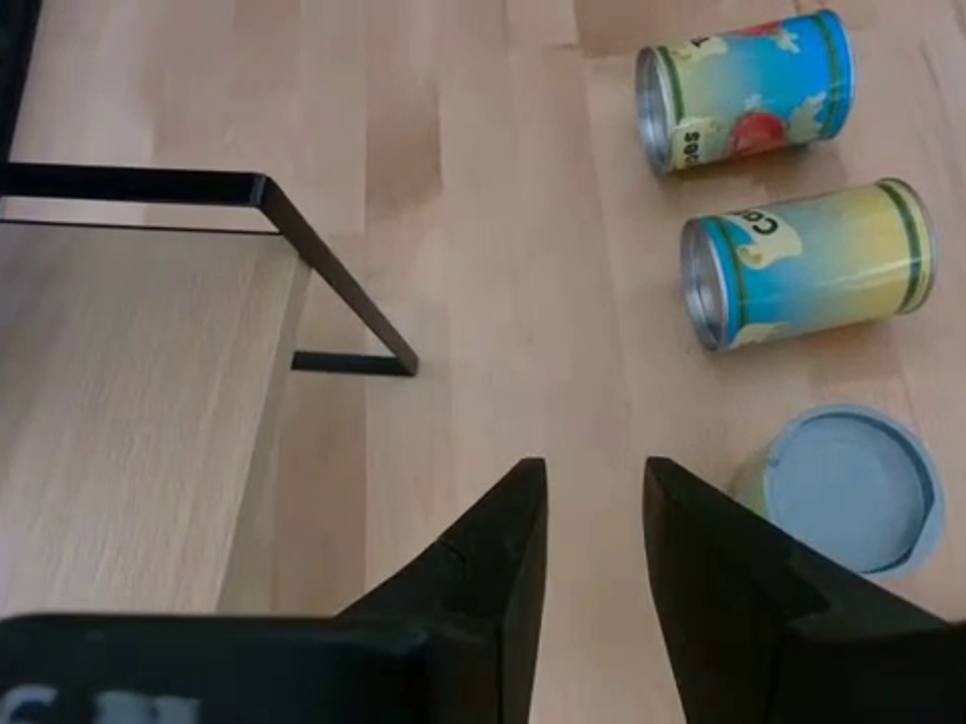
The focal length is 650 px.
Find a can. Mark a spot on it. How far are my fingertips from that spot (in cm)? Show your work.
Where the fingertips would meet: at (591, 482), depth ≈ 11.0 cm
Can: at (747, 91), depth ≈ 33.1 cm
Forward = object depth − fingertip depth = 33.1 − 11.0 = 22.1 cm
Right of the fingertips ≈ 10.1 cm
Down from the fingertips ≈ -16.1 cm
Total distance = √(forward² + right² + down²) = √(22.1² + 10.1² + (-16.1)²) = 29.1 cm
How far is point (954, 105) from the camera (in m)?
0.386
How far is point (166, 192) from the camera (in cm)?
18.9
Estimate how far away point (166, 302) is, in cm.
21.4
